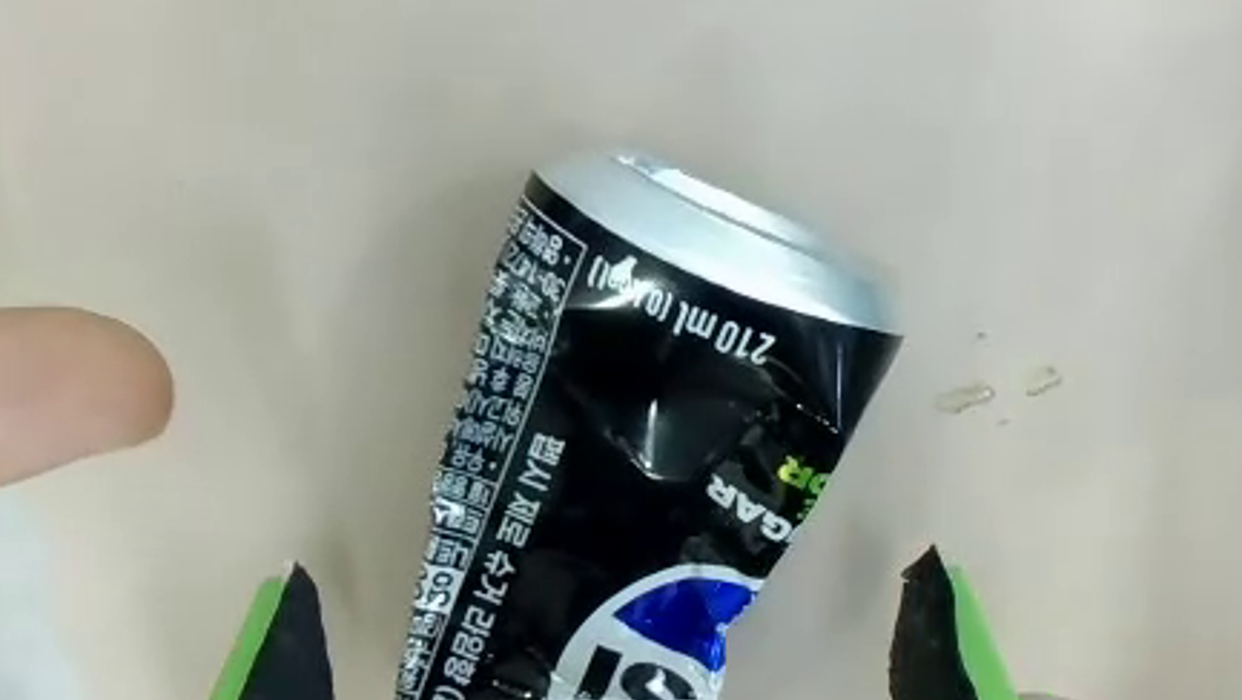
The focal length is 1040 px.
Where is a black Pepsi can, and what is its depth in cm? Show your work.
Location: (635, 540)
Endpoints: (433, 493), (733, 622)
Size in pixels = sqrt((733 - 433)**2 + (622 - 493)**2) = 327 px
Real size ~ 4.1 cm
Distance from the camera = focal length * real size / size in pixels = 1040 * 4.1 / 327 = 13.0 cm
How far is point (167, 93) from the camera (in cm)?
15.5
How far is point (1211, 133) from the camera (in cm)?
14.6
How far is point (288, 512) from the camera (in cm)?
17.4
